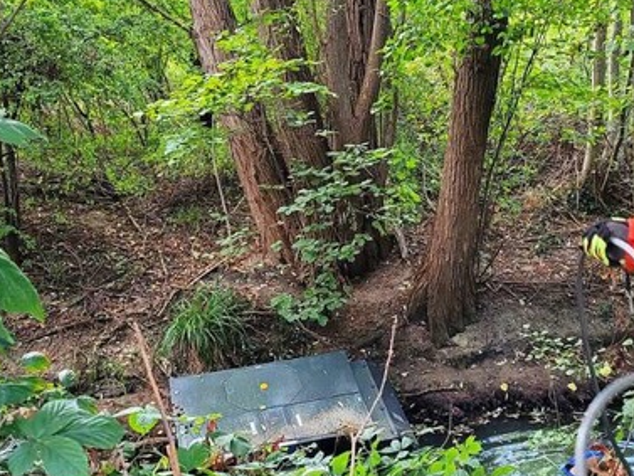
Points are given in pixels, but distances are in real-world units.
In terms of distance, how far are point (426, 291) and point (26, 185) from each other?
576cm

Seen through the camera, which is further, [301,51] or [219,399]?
[301,51]

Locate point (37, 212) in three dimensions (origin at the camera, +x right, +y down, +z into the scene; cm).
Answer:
(-367, -31, 961)

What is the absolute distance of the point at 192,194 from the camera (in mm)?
10669

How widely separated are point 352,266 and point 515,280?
79.0 inches

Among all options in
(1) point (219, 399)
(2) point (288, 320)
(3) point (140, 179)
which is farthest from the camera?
(3) point (140, 179)

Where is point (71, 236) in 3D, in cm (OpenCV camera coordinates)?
(-316, 0, 933)

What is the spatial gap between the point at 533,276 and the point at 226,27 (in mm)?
4545

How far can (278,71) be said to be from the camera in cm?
608

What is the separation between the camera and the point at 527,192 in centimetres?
1006

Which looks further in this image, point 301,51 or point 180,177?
point 180,177

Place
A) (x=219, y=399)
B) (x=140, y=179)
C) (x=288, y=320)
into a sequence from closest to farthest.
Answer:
1. (x=219, y=399)
2. (x=288, y=320)
3. (x=140, y=179)

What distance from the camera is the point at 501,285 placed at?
26.5ft

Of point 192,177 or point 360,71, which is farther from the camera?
point 192,177

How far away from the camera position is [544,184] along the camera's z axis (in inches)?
407

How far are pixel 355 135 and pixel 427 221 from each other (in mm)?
1991

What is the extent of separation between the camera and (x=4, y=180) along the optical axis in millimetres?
8452

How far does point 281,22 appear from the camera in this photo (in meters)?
7.05

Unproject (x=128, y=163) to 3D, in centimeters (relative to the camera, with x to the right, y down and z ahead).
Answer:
(-268, -105, 1033)

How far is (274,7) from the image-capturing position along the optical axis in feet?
23.3

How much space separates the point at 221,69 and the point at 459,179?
2664 mm

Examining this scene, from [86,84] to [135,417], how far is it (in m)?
7.12

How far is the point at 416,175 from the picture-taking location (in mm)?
9177
